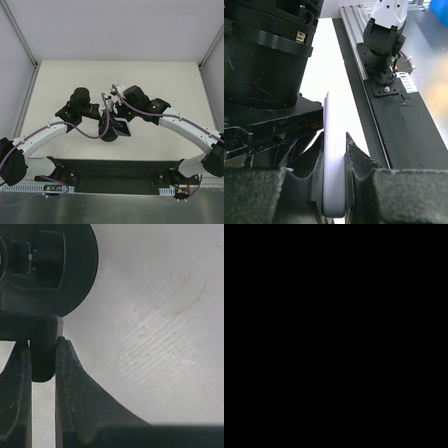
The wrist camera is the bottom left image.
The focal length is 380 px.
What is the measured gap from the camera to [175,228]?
313mm

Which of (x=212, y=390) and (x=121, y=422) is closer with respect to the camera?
(x=121, y=422)

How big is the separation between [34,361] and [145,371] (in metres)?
0.206

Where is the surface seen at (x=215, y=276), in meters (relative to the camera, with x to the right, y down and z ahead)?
(0.083, -0.049, 0.321)

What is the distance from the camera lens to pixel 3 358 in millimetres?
328

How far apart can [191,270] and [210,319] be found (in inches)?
1.72

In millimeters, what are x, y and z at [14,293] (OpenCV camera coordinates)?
(-81, -35, 304)

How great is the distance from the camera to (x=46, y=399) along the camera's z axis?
33.6 centimetres

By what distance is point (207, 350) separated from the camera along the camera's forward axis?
13.09 inches

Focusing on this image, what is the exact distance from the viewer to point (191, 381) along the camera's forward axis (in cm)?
33.7

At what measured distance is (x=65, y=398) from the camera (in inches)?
3.53

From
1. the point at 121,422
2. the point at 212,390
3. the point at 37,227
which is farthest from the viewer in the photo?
the point at 212,390

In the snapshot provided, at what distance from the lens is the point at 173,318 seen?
327 millimetres

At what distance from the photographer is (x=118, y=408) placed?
0.084 m

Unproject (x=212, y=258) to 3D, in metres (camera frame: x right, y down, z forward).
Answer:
(0.081, -0.064, 0.318)

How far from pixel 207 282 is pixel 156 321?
2.05 inches

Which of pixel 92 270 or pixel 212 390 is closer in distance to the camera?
pixel 92 270

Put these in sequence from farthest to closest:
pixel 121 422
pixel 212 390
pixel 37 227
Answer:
pixel 212 390 > pixel 37 227 > pixel 121 422

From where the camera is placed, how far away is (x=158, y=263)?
0.317 metres

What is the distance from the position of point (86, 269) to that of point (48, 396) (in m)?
0.118

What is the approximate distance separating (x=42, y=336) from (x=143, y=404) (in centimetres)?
21.8

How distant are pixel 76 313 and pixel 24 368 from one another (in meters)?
0.214
